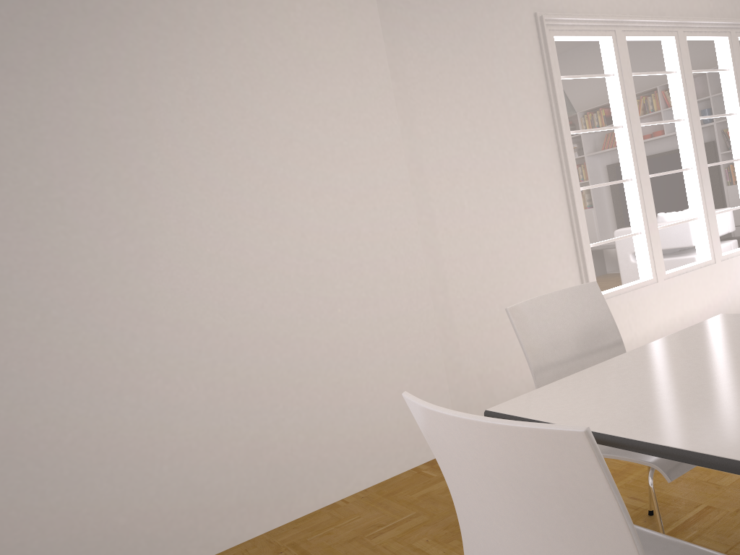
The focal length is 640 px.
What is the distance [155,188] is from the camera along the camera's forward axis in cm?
279

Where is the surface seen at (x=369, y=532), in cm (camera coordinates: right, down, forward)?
(0, 116, 276)

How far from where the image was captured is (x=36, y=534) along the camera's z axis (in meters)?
2.48

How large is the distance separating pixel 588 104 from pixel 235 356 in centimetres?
322

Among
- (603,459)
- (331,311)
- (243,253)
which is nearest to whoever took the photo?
(603,459)

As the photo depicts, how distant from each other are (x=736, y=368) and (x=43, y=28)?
2.76 meters

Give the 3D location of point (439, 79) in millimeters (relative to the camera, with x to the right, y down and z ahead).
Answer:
(418, -1117, 3883)

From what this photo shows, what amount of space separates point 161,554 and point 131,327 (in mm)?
973

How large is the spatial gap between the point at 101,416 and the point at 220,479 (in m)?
0.60

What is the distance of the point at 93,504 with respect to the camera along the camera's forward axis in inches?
102

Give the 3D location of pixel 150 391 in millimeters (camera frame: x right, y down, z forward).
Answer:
(-935, 542, 2730)

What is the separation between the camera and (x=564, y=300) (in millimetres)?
2369

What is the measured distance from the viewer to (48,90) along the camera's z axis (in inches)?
102

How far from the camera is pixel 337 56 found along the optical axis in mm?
3310

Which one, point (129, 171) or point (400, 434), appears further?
point (400, 434)

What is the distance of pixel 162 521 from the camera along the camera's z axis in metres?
2.72

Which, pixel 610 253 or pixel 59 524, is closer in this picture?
pixel 59 524

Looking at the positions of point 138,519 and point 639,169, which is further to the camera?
point 639,169

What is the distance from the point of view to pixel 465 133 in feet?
13.0

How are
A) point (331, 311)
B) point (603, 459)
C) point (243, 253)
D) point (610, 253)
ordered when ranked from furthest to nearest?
point (610, 253), point (331, 311), point (243, 253), point (603, 459)

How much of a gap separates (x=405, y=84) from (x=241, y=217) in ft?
4.55

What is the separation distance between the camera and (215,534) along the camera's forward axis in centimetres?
284

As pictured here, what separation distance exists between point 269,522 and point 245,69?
2.13 m
